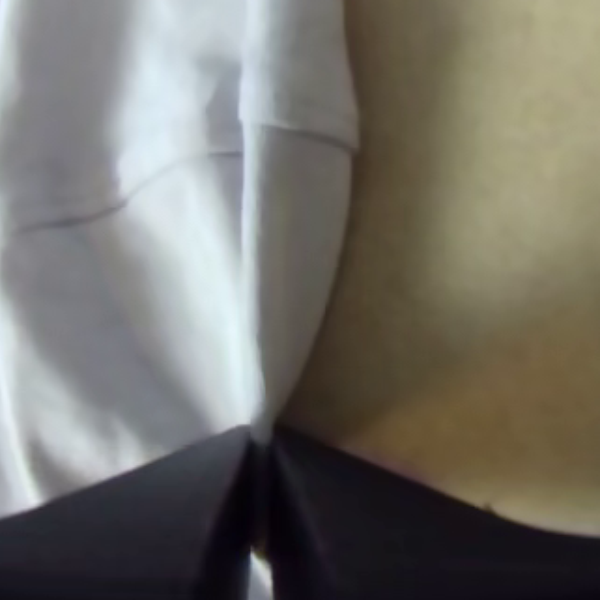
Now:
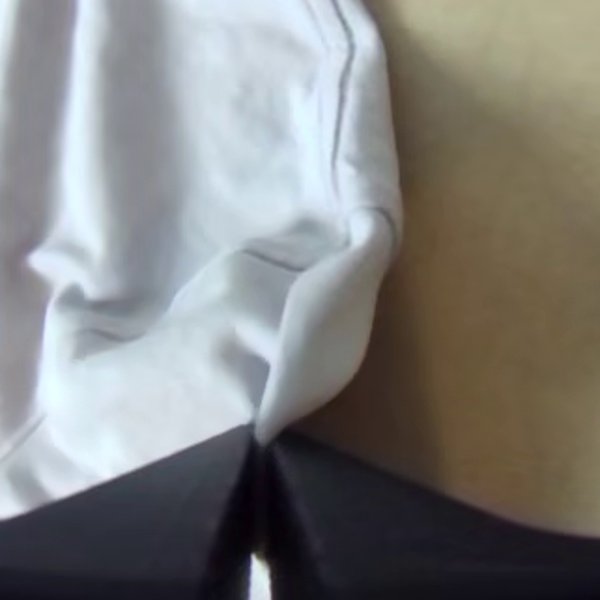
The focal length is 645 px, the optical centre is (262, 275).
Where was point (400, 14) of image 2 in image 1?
out of view
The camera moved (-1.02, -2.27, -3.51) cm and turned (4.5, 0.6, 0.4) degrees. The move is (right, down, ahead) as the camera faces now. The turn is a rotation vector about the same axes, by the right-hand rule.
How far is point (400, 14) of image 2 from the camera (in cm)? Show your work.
Same point in image 1: out of view, so can't triangulate
Depth by eye ≈ 14.6 cm
